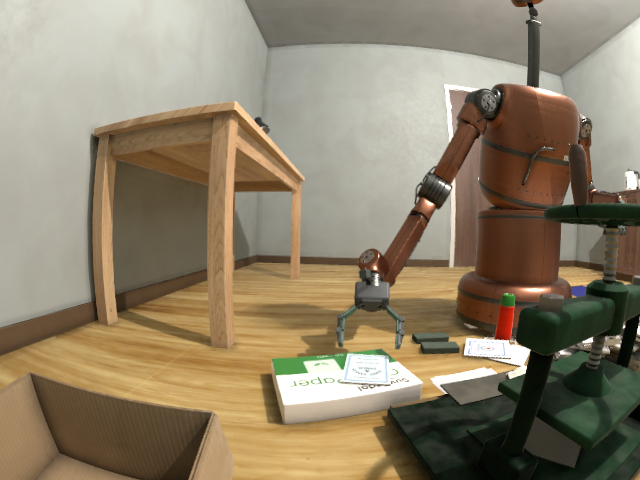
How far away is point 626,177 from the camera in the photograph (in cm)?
166.0

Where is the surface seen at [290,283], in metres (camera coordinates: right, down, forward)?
(-0.198, 0.293, 1.975)

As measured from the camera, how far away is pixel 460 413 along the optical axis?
0.433m

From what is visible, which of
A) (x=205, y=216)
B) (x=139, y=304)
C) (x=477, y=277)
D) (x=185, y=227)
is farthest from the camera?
(x=205, y=216)

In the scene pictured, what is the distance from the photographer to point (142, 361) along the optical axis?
0.675 metres

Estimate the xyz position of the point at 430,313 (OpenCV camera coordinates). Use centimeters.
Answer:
(50.4, 33.6, 126.3)

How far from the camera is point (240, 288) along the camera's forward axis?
1.748 m

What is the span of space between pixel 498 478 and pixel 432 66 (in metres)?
3.631

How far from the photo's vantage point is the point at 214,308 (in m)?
0.839

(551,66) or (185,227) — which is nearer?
(185,227)

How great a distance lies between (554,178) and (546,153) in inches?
4.04

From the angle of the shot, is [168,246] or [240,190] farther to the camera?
[240,190]

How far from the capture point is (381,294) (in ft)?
2.517

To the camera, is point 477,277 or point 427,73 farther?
point 427,73

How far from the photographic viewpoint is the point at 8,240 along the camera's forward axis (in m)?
0.531

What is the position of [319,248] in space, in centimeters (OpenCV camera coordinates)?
(-0.5, 8.7, 304.6)

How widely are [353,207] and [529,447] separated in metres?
2.781

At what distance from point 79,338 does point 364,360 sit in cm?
91.5

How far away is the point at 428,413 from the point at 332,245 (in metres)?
2.597

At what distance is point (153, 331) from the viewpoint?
0.910m

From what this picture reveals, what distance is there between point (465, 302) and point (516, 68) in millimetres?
3496

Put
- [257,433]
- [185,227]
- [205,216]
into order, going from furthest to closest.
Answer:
[205,216] → [185,227] → [257,433]

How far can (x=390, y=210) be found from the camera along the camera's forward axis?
9.715 feet
